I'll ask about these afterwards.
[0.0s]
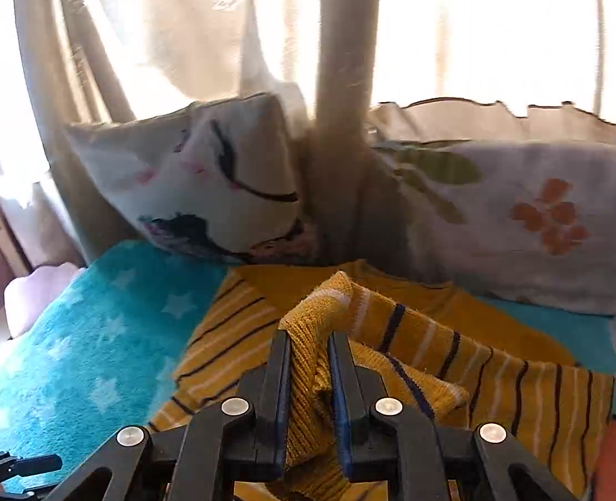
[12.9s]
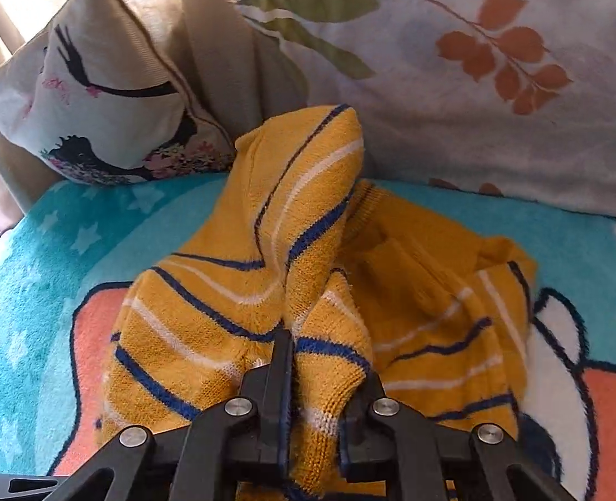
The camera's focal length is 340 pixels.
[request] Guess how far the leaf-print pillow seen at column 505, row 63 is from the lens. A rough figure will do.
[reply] 6 in.
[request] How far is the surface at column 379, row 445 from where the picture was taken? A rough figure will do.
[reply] 3 in.
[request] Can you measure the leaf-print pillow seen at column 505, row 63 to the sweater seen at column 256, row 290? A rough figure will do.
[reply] 7 in.
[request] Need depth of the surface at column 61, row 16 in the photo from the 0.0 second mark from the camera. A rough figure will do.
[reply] 15 in.
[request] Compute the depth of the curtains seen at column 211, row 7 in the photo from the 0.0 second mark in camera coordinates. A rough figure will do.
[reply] 15 in.
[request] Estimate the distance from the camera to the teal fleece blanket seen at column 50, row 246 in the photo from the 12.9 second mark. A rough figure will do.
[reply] 15 in.
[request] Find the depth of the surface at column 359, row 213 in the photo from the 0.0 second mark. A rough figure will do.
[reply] 17 in.
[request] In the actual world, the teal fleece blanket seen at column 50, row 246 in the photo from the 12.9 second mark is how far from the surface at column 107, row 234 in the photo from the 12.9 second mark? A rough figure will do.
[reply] 5 in.
